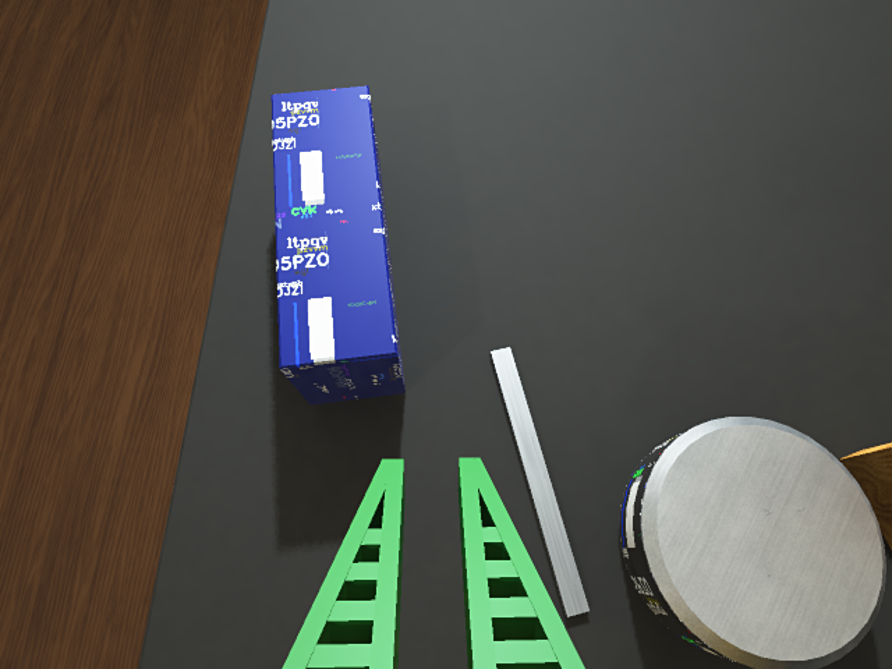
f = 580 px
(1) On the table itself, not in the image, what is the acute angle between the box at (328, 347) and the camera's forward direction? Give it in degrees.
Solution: 9
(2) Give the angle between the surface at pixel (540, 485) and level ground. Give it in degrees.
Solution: 0
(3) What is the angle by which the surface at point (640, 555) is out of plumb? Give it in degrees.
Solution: 1
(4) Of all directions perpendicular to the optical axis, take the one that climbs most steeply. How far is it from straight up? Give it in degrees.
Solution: 69
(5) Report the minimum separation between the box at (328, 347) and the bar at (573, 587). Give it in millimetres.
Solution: 39
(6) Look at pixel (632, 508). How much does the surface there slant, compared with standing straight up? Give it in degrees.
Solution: 0
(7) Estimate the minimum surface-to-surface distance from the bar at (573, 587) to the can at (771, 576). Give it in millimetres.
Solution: 19
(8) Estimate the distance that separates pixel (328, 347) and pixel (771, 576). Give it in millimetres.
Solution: 170
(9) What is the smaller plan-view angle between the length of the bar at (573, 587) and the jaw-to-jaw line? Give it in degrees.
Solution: 77
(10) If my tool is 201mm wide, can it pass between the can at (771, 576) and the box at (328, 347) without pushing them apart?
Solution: no
